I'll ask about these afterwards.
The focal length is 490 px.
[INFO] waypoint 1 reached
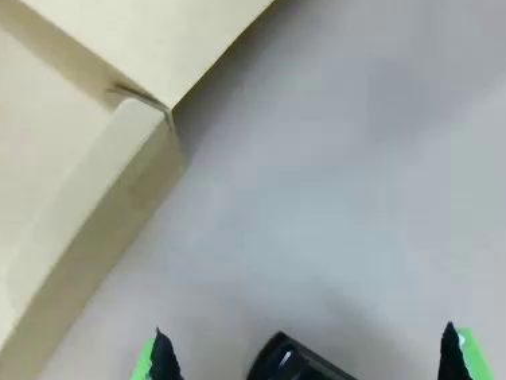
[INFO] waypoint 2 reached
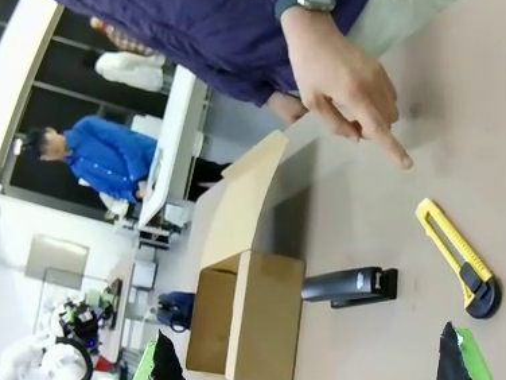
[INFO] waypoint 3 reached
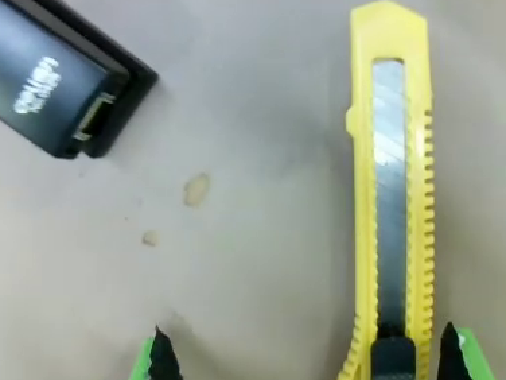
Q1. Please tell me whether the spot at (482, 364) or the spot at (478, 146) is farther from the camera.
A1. The spot at (478, 146).

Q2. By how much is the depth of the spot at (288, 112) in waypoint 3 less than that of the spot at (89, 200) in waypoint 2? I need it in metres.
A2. 6.109 m.

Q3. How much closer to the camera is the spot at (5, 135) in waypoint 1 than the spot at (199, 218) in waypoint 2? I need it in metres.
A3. 1.076 m.

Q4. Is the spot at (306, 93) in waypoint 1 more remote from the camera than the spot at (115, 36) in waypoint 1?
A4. Yes.

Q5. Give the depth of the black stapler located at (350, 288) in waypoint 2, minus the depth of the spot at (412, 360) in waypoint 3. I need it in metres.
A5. 0.357 m.

